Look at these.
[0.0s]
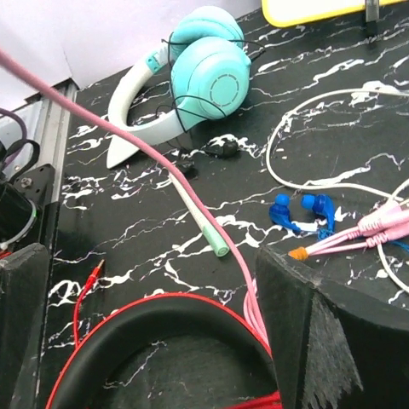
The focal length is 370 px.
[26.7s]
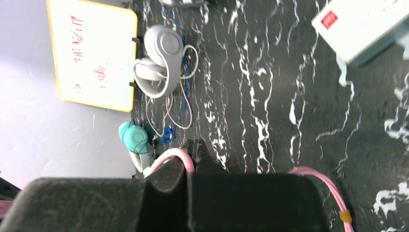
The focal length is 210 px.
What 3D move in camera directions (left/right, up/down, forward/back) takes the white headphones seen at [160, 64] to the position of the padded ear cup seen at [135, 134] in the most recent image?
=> Left: 12.8 centimeters, down: 17.5 centimeters and forward: 22.7 centimeters
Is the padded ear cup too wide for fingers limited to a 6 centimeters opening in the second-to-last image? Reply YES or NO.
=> YES
